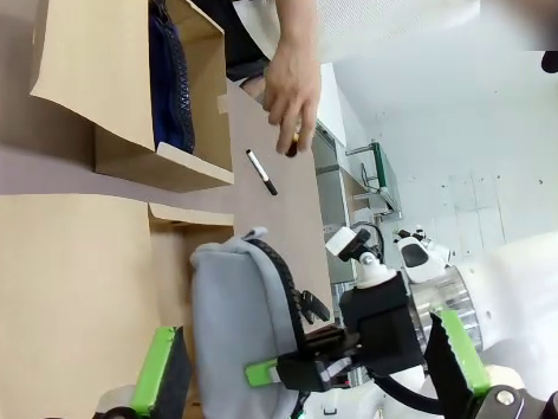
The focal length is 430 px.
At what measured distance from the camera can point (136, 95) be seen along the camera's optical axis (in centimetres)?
40.6

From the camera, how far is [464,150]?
3.442m

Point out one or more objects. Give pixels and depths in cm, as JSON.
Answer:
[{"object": "pouch", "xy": [234, 333], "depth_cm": 40.5}]

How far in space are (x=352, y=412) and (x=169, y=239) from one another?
0.700 meters

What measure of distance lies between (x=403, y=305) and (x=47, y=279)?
0.973 feet

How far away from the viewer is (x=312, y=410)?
1021 millimetres

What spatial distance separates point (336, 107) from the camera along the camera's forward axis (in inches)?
72.02

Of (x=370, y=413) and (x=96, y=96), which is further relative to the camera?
(x=370, y=413)

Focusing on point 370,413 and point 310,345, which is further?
point 370,413

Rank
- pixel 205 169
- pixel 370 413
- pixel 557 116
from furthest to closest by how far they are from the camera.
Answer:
1. pixel 557 116
2. pixel 370 413
3. pixel 205 169

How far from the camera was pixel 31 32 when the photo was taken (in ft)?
1.252

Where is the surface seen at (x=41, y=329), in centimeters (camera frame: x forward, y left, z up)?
(26.9, 17.1, -8.5)

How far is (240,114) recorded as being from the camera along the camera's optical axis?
858mm

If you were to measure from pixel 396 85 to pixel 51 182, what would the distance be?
10.484ft

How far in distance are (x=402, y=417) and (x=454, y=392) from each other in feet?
3.016

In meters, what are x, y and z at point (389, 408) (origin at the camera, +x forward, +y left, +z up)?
(0.920, -0.261, -0.472)

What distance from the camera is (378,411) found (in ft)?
3.240

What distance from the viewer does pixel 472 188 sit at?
339.3cm
